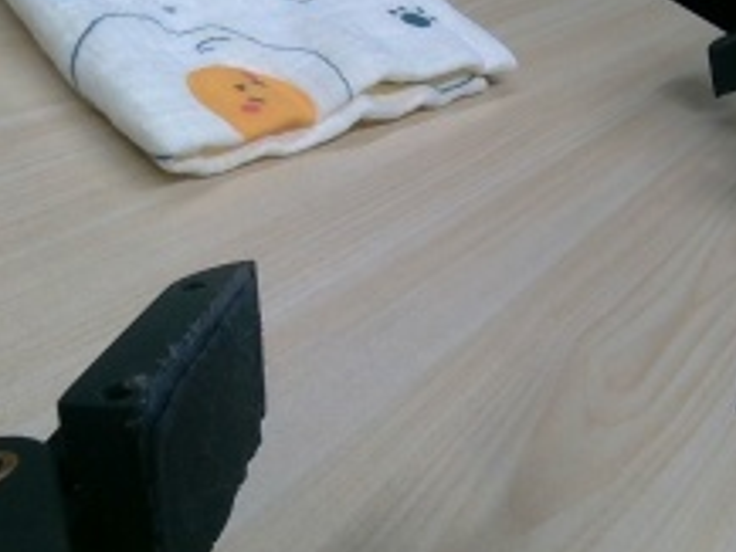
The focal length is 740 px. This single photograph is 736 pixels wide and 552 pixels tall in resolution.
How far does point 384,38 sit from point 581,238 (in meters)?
0.097

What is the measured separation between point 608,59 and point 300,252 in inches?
8.25

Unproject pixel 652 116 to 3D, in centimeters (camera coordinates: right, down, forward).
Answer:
(12.1, -6.8, 30.1)

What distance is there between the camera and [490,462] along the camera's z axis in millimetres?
162

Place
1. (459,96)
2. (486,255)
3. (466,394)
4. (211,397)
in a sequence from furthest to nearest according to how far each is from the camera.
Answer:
1. (459,96)
2. (486,255)
3. (466,394)
4. (211,397)

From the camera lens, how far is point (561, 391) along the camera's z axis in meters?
0.181

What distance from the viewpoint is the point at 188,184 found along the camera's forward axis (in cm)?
19.9

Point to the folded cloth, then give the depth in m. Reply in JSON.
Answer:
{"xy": [215, 1], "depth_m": 0.242}

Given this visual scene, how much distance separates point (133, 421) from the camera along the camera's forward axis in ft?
0.216

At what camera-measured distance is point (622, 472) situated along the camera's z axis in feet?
0.553

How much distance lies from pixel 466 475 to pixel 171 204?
0.327ft

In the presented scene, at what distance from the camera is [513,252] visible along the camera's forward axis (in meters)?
0.214

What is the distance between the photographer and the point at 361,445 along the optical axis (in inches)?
6.17

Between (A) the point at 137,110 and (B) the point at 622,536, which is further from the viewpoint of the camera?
(A) the point at 137,110

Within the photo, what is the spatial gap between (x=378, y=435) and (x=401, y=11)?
0.172m

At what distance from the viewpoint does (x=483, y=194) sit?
0.231 metres

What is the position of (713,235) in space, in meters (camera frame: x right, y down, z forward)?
(0.122, -0.014, 0.249)

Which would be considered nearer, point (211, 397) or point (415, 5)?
point (211, 397)
